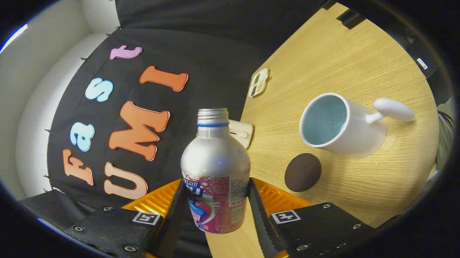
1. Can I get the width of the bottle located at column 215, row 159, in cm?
5.3 cm or so.
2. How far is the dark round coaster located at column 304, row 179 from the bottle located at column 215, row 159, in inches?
Close to 6.9 in.
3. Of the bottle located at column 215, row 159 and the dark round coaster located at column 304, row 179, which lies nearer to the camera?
The bottle is closer to the camera.
